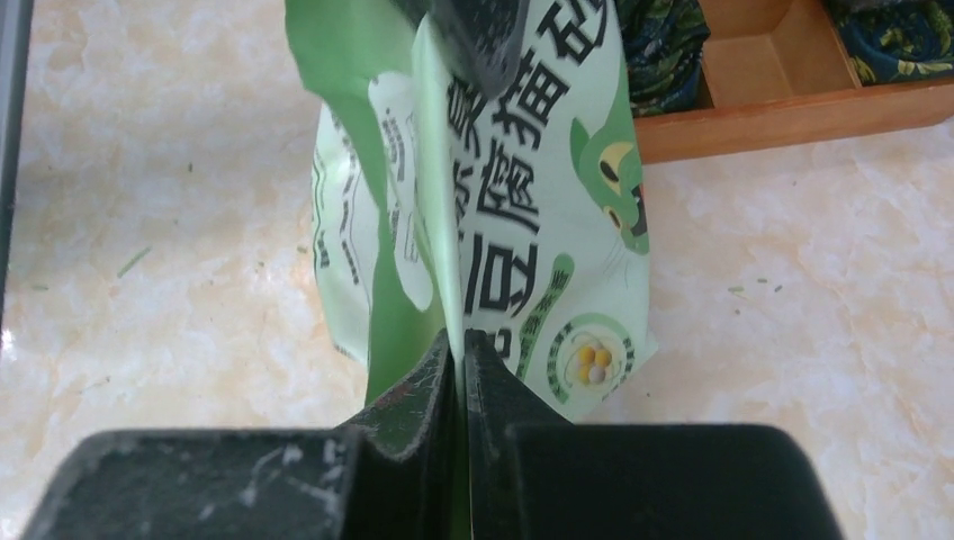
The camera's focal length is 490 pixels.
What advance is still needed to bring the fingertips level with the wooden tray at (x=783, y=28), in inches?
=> 10.4 in.
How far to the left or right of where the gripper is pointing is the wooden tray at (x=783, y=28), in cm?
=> 21.7 cm right.
